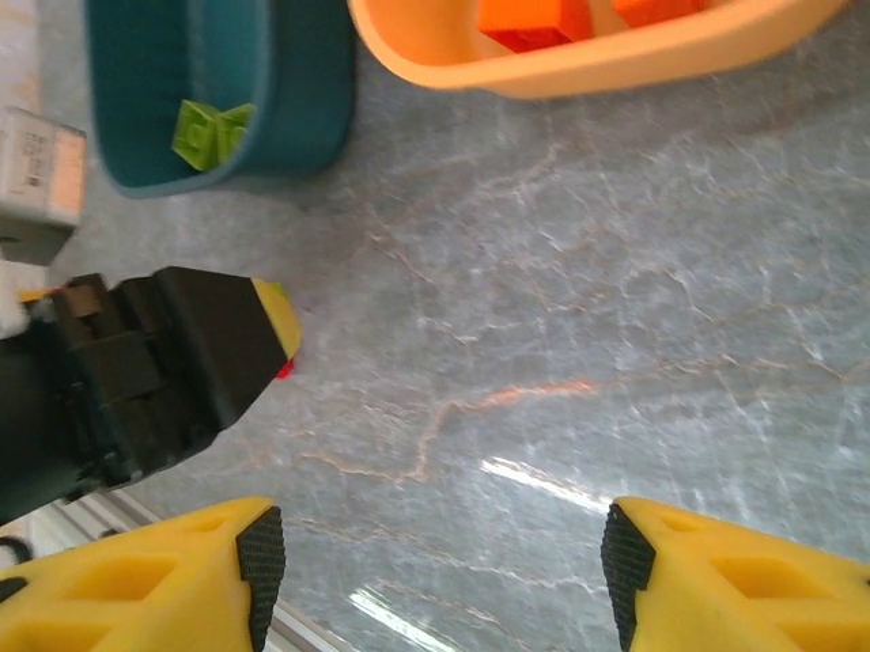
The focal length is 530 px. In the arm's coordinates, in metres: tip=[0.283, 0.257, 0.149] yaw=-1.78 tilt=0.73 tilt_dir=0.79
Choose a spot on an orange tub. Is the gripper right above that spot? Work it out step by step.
Orange tub: pixel (585, 60)
Going straight down, the gripper lands at: (654, 392)
Gap right in the image ≈ -0.003 m
Gap up in the image ≈ 0.100 m
Image right, in the arm's axes = (cos(yaw), sin(yaw)) = (cos(-1.78), sin(-1.78)) = (-0.208, -0.978)
Image up, in the arm's axes = (-sin(yaw), cos(yaw)) = (0.978, -0.208)
Move = gap right · image right + gap up · image up = -0.003 · (-0.208, -0.978) + 0.100 · (0.978, -0.208) = (0.098, -0.018) m
Goal = tip + move = (0.283, 0.257) + (0.098, -0.018) = (0.381, 0.239) m
Distance to move = √(0.098² + (-0.018)²) = 0.100 m
Lined up (within 0.02 m)? 0.100 ≥ 0.02, so no
